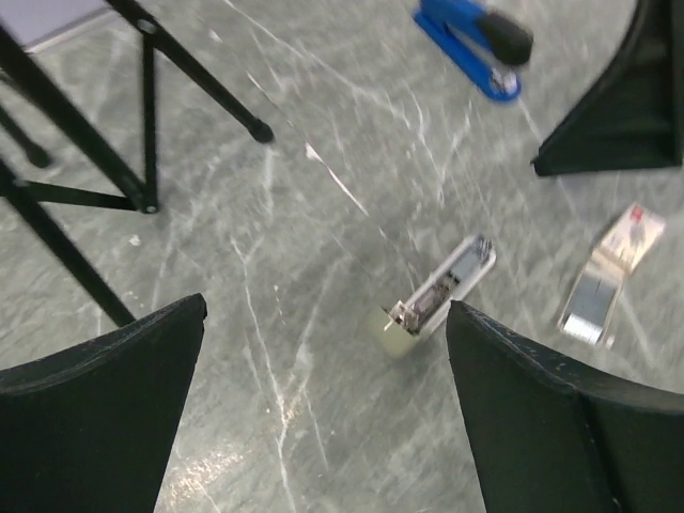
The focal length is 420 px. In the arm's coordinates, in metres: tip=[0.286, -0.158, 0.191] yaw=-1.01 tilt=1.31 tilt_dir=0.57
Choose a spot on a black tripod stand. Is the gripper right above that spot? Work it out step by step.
Black tripod stand: at (29, 79)
Where the gripper would land: (343, 384)
Error right in the picture ≈ -0.173 m
Error up in the picture ≈ 0.143 m
Picture right, in the arm's axes = (cos(yaw), sin(yaw)) = (cos(-1.01), sin(-1.01)) = (0.532, -0.847)
Picture up, in the arm's axes = (-sin(yaw), cos(yaw)) = (0.847, 0.532)
Move = error right × picture right + error up × picture up = -0.173 × (0.532, -0.847) + 0.143 × (0.847, 0.532) = (0.029, 0.223) m
New position = tip + move = (0.286, -0.158) + (0.029, 0.223) = (0.315, 0.065) m
Length of the move = √(0.029² + 0.223²) = 0.225 m
Lined up (within 0.02 m)? 0.225 ≥ 0.02, so no
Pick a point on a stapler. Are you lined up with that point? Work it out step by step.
Stapler: at (466, 29)
Where the gripper would land: (343, 384)
Error right in the picture ≈ 0.117 m
Error up in the picture ≈ 0.320 m
Picture right, in the arm's axes = (cos(yaw), sin(yaw)) = (cos(-1.01), sin(-1.01)) = (0.532, -0.847)
Picture up, in the arm's axes = (-sin(yaw), cos(yaw)) = (0.847, 0.532)
Move = error right × picture right + error up × picture up = 0.117 × (0.532, -0.847) + 0.320 × (0.847, 0.532) = (0.333, 0.071) m
New position = tip + move = (0.286, -0.158) + (0.333, 0.071) = (0.619, -0.087) m
Length of the move = √(0.333² + 0.071²) = 0.340 m
Lined up (within 0.02 m)? 0.340 ≥ 0.02, so no
